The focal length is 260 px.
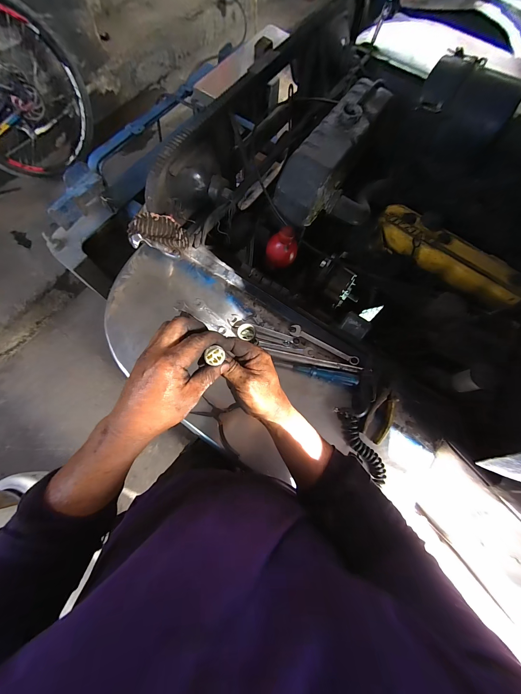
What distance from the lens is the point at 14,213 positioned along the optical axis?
1551mm

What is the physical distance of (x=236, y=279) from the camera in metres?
0.650

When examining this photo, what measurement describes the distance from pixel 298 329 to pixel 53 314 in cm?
156.5

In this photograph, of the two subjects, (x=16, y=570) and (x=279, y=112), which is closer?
(x=16, y=570)

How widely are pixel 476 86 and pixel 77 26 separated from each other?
6.543ft

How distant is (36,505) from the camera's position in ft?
0.814

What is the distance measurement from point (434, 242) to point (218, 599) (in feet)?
3.096

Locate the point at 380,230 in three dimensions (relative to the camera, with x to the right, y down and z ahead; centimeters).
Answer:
(36.9, -35.7, 80.8)

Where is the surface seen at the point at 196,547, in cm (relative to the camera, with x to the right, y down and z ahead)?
(-5.5, 17.3, 22.0)

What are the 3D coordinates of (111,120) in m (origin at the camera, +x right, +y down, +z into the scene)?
(-1.015, -1.554, 1.867)

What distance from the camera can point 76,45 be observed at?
1511 millimetres

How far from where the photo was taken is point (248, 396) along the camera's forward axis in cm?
33.3

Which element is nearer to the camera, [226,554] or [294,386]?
[226,554]

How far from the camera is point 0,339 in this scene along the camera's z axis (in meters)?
1.367

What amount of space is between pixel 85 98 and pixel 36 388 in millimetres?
1648

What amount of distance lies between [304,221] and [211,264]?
0.292m

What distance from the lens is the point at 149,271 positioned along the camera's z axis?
25.62 inches

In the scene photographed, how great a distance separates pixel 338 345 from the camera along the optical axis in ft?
1.972

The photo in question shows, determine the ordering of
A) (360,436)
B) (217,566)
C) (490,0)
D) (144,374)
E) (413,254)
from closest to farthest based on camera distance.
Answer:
(217,566), (144,374), (360,436), (413,254), (490,0)

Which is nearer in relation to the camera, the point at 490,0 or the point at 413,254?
the point at 413,254

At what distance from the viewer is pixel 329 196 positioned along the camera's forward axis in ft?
2.285

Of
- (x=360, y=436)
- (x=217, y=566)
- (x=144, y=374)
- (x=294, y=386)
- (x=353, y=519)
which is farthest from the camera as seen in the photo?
(x=294, y=386)

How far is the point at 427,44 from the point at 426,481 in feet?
5.331
